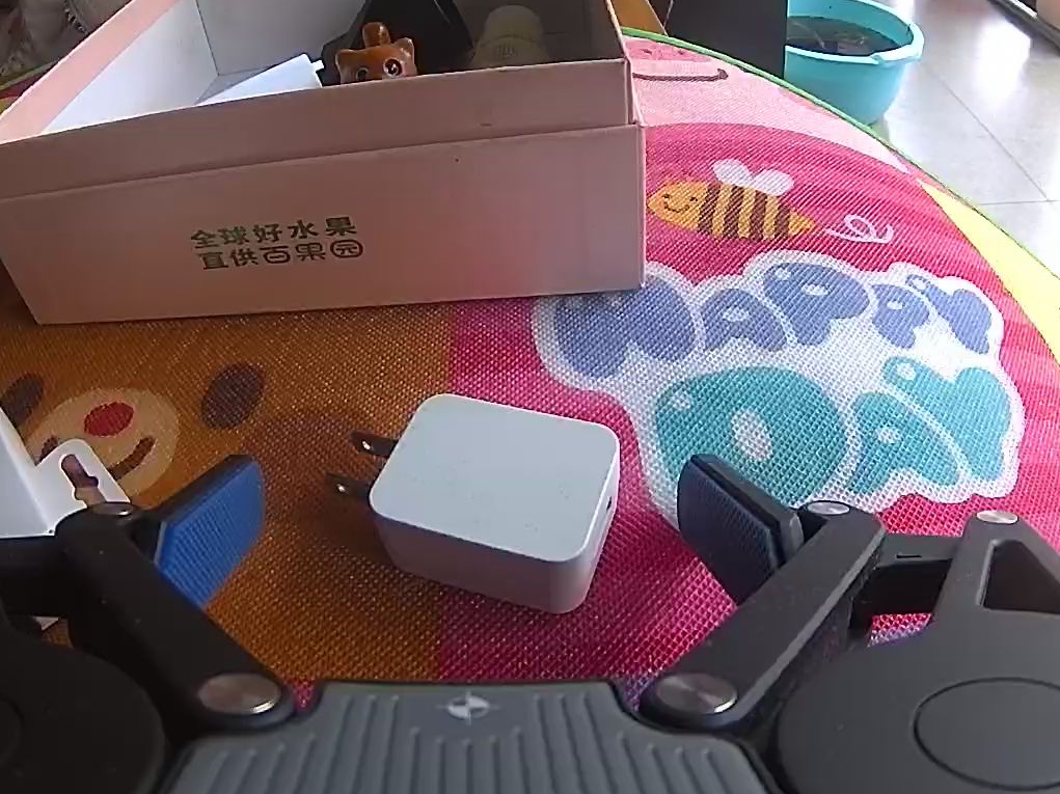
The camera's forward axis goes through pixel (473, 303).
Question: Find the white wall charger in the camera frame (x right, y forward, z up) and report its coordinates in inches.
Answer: (0.2, 5.5, -1.6)

